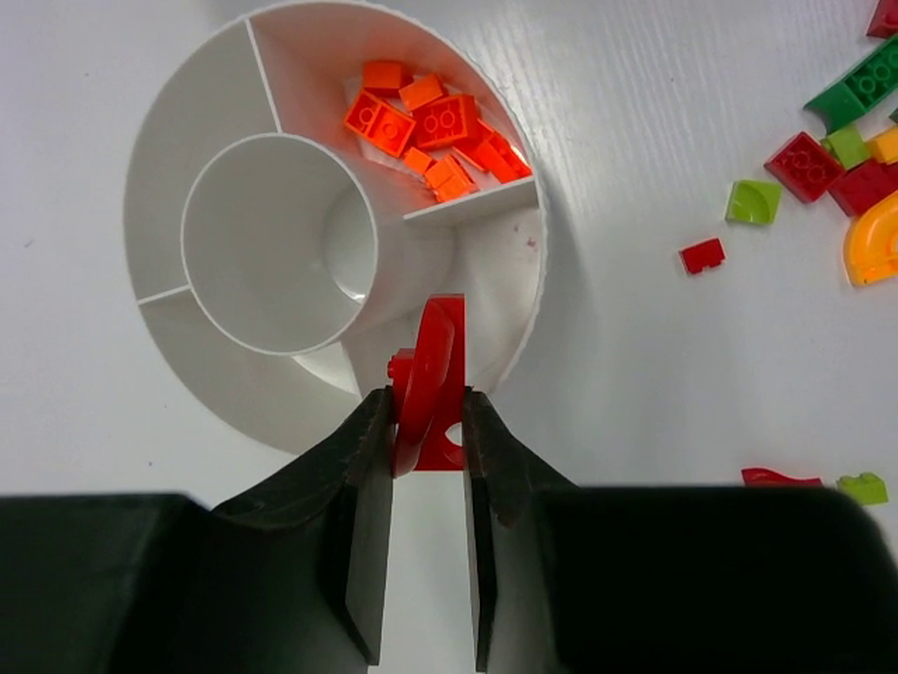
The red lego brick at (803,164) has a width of 1 inch.
